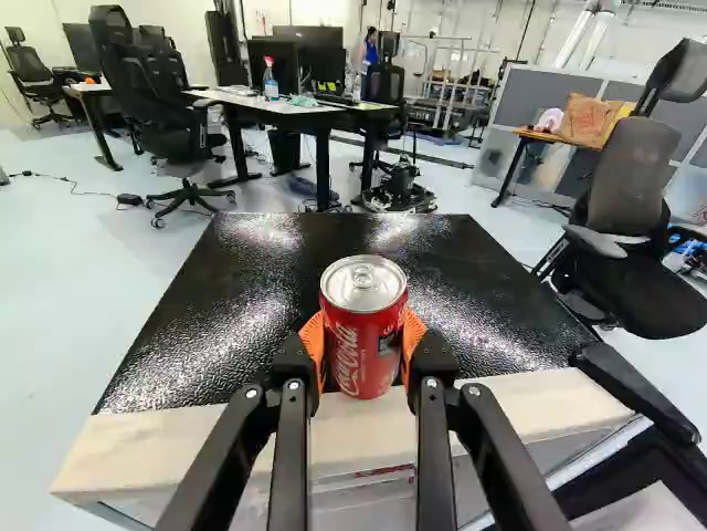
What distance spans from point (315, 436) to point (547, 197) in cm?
353.4

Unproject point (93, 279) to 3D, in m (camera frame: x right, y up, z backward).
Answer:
(-1.476, -0.017, -1.411)

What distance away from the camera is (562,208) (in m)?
2.903

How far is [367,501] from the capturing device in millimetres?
574

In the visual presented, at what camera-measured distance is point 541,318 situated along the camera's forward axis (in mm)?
305

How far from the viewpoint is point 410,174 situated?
89.45 inches

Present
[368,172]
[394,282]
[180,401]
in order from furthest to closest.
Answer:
[368,172] → [180,401] → [394,282]

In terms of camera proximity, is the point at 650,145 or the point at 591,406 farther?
the point at 650,145

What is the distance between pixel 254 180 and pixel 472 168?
3.030m

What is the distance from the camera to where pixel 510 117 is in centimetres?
272.1

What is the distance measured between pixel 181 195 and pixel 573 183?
142.85 inches

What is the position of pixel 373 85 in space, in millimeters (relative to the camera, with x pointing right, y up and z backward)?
(93, 1616, -2222)

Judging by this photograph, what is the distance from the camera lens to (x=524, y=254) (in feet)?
6.669

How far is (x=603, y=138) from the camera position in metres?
2.006

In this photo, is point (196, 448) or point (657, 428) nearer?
point (196, 448)

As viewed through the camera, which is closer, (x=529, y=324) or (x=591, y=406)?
(x=591, y=406)

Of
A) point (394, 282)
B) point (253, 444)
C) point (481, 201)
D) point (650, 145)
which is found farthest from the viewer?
point (481, 201)

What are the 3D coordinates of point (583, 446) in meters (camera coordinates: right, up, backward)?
(0.201, -0.155, -0.233)

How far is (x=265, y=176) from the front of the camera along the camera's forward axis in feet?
9.612

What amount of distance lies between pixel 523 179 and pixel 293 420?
3561mm

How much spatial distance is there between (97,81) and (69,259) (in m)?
1.720

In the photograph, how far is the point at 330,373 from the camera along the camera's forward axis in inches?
8.47

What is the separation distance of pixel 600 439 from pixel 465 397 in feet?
0.724
